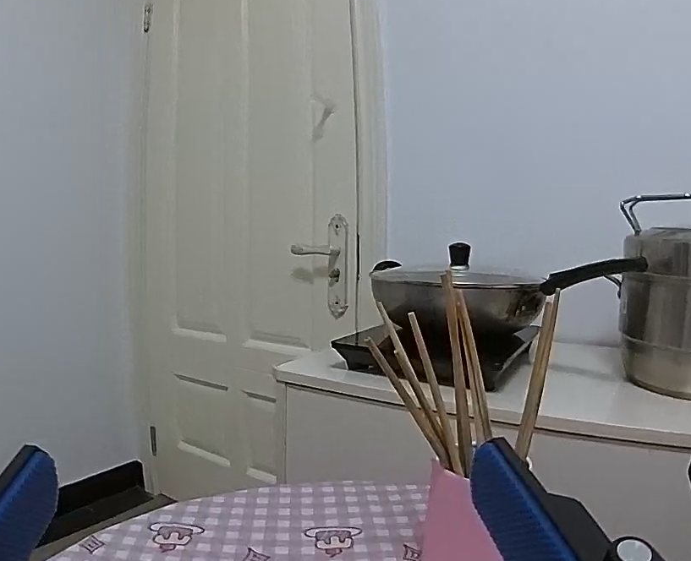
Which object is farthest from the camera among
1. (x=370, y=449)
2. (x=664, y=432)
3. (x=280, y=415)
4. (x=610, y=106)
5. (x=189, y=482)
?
(x=189, y=482)

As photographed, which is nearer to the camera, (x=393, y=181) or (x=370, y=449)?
(x=370, y=449)

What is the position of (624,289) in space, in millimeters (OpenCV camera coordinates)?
(445, 10, 745)

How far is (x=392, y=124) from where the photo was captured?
1212mm

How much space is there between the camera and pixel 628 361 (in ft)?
2.387

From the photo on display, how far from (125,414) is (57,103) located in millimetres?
1127

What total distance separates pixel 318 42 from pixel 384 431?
1.019 metres

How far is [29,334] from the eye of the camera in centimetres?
141.4

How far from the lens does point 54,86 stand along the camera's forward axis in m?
1.432

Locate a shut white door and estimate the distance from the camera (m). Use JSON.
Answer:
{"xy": [261, 201], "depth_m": 1.422}

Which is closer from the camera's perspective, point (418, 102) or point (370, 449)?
point (370, 449)

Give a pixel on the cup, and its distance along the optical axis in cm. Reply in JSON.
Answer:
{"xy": [456, 552], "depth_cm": 36.1}

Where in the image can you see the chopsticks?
(431, 401)

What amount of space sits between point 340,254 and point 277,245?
0.204 metres

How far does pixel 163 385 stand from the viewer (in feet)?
5.558

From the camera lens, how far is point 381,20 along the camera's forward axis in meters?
1.193

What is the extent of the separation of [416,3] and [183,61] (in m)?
0.805

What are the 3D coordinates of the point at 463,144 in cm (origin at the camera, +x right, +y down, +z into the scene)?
(27.0, -30.1, 112.7)

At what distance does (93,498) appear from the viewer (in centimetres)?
159.9

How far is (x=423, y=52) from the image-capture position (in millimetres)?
1153
